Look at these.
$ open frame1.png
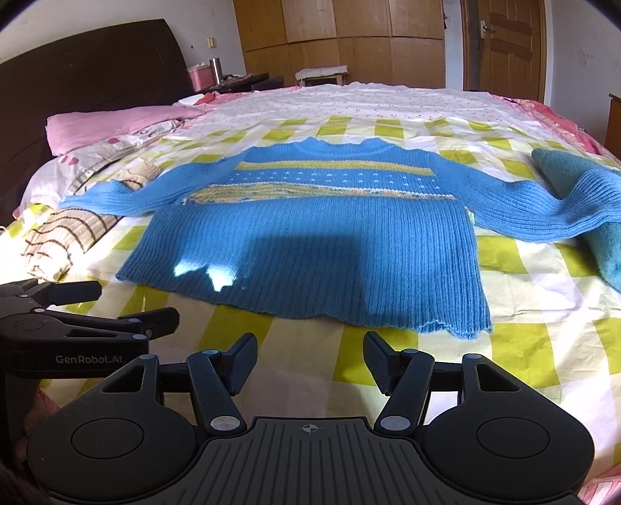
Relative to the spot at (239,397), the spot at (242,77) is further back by 132.9 centimetres.
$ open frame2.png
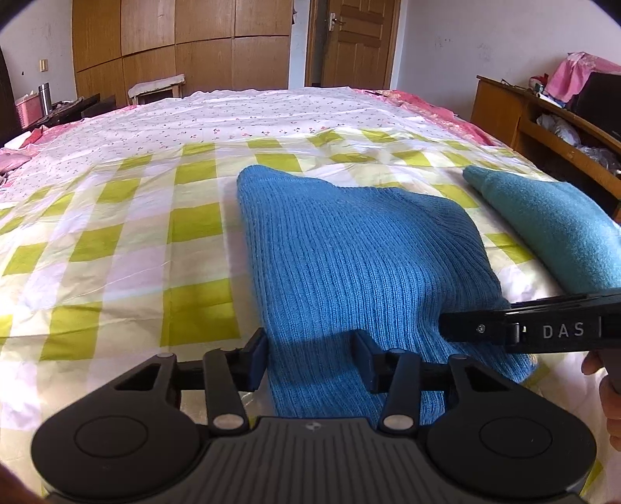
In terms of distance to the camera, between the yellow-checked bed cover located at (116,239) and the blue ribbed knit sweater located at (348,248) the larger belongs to the yellow-checked bed cover.
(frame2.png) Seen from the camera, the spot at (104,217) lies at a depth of 27.0 centimetres.
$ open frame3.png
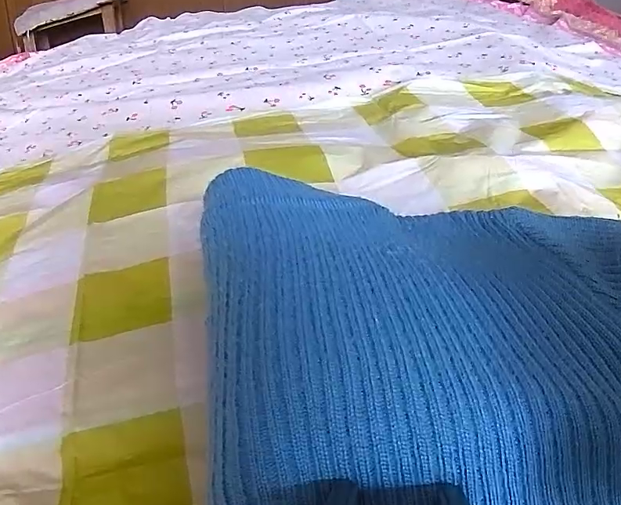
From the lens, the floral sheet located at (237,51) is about 78.0 centimetres away.
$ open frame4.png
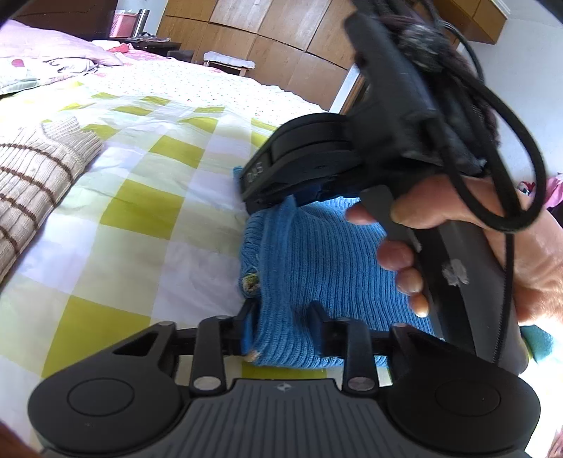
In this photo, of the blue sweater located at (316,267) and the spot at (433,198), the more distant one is the blue sweater located at (316,267).
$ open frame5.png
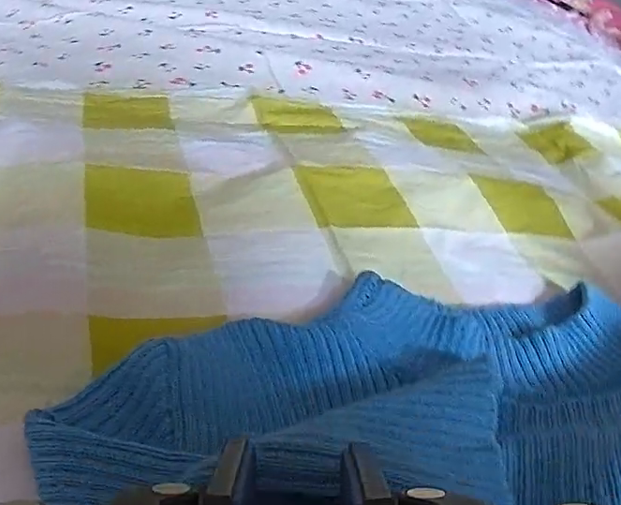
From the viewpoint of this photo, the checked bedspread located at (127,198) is 33.7 centimetres away.
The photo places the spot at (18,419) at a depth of 21.3 centimetres.
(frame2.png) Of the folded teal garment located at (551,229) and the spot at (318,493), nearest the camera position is the spot at (318,493).
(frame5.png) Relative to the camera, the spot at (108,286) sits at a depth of 27.9 centimetres.
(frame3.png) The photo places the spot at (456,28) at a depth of 76.0 centimetres.
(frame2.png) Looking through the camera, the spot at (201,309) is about 19.6 centimetres away.
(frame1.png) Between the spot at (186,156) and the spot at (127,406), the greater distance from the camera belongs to the spot at (186,156).
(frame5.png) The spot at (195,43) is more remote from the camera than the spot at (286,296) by 26.2 centimetres.
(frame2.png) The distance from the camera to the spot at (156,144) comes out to 46.9 centimetres.
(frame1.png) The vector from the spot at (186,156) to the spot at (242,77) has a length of 137.7 centimetres.
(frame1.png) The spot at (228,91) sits 140.1 centimetres from the camera.
